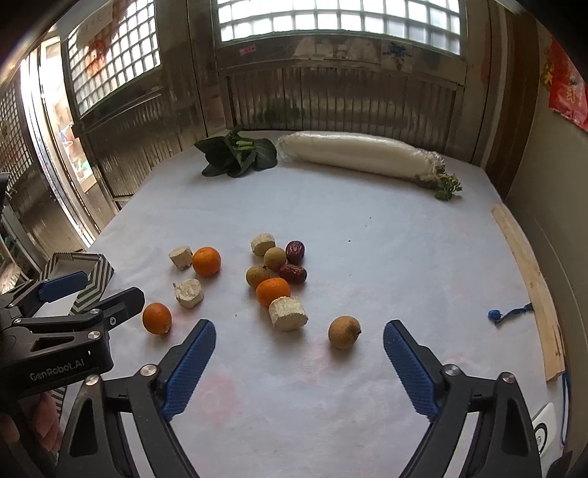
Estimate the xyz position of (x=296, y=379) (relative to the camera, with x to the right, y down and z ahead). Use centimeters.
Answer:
(0.0, 9.8, 17.0)

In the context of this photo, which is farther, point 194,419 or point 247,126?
point 247,126

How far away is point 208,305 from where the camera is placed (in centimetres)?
22.1

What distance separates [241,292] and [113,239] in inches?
11.55

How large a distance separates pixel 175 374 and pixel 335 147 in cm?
39.2

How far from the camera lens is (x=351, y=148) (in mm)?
348

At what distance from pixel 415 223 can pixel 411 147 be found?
0.152 m

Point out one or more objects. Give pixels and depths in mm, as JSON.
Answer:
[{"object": "longan", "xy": [344, 331], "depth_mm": 173}]

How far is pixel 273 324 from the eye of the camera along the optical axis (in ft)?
0.620

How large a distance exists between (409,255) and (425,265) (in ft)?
0.075

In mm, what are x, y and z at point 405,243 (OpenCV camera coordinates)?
(138, -22, 261)

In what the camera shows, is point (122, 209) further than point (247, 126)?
No

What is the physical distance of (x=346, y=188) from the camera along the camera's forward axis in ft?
1.129

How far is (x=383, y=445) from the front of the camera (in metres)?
0.124

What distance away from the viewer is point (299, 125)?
1.760 ft

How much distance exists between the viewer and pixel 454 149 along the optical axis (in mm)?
454

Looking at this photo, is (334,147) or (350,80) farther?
(350,80)

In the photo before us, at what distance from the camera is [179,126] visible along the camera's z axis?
1.874ft
